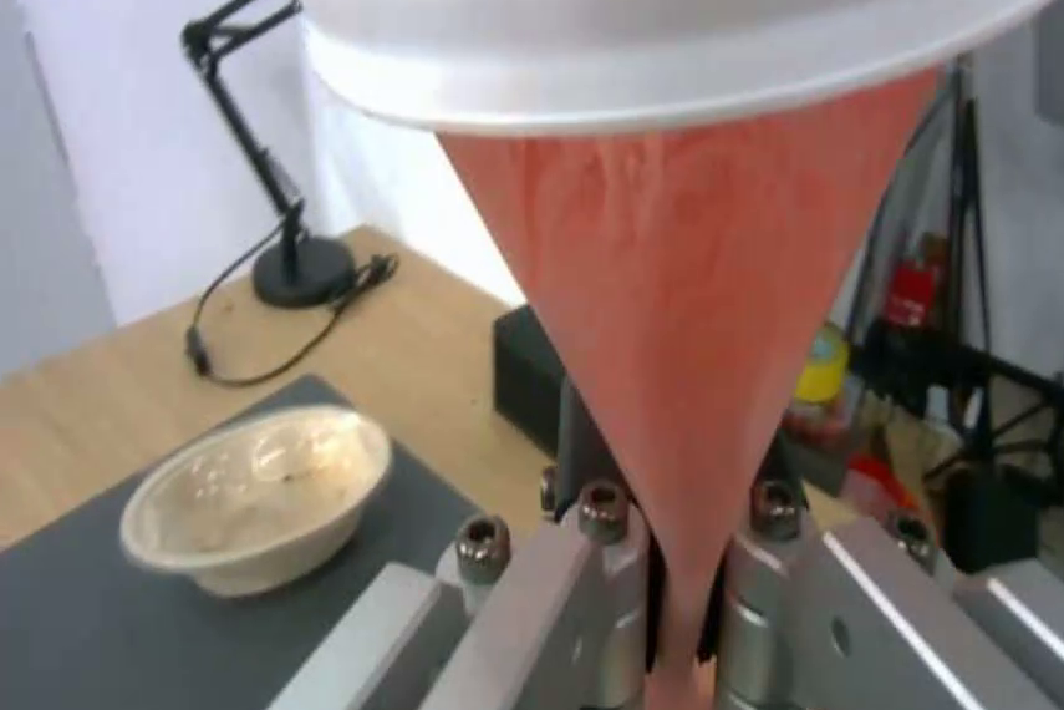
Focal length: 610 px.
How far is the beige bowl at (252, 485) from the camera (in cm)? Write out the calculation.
Real span ~ 14.2 cm
Edge pixels: (227, 427), (292, 578)
Span in pixels = sqrt((292 - 227)**2 + (578 - 427)**2) = 164 px
Distance from the camera = focal length * real span / span in pixels = 610 * 14.2 / 164 = 52.8 cm
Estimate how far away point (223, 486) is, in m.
0.56
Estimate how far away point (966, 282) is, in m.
2.43
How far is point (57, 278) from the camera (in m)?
1.06
